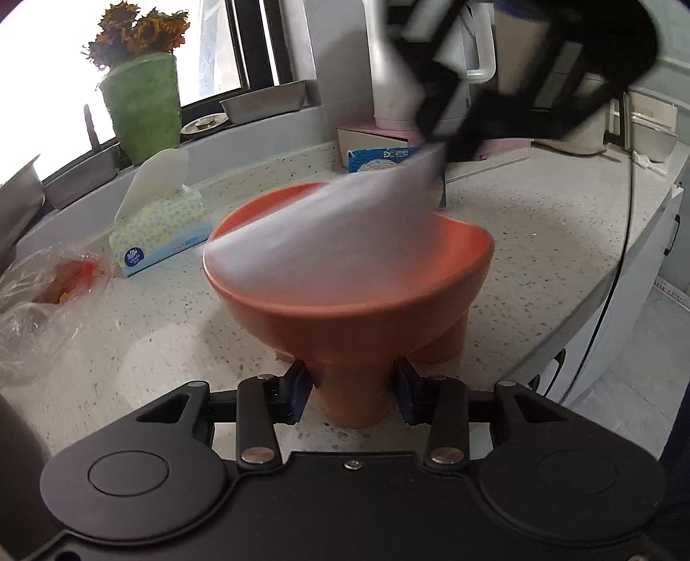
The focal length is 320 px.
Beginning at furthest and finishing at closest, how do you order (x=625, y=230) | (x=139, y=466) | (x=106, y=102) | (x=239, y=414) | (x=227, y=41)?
1. (x=227, y=41)
2. (x=106, y=102)
3. (x=625, y=230)
4. (x=239, y=414)
5. (x=139, y=466)

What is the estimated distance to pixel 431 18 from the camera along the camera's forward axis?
0.089 meters

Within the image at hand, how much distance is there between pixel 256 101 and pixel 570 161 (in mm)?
534

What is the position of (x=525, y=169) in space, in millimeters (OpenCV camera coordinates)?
(262, -173, 418)

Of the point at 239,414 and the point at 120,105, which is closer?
the point at 239,414

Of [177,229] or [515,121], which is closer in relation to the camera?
[515,121]

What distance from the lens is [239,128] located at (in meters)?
0.409

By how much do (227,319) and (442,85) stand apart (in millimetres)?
217

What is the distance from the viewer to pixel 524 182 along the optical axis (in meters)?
0.376

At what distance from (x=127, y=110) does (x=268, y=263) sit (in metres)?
0.420

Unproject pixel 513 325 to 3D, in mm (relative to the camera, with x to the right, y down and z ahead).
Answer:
(106, 27, 193)

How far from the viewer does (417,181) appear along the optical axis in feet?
0.368

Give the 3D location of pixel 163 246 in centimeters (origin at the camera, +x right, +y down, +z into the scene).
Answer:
(-22.3, -4.4, 33.2)

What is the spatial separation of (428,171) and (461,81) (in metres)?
0.041

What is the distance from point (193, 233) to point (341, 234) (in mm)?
307

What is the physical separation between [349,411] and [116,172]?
46.1 cm

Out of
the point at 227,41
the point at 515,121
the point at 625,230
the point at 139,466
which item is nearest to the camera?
the point at 139,466

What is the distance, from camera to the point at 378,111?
399 millimetres

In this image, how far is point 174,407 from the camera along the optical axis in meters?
0.081

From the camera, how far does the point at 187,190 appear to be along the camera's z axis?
0.352 metres

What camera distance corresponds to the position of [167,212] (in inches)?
12.69

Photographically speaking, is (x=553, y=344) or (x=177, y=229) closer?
(x=553, y=344)

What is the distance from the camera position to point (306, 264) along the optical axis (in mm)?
103
